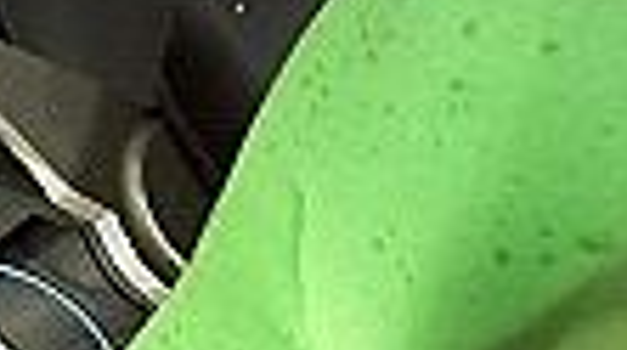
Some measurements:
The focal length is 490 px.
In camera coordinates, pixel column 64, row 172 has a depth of 0.22 meters.
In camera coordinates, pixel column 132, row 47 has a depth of 0.34 meters.
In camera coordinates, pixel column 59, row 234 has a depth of 0.24 meters.
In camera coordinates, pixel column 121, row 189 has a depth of 0.24 meters.
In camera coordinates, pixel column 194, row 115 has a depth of 0.27 meters.
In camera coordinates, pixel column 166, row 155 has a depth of 0.26 meters.
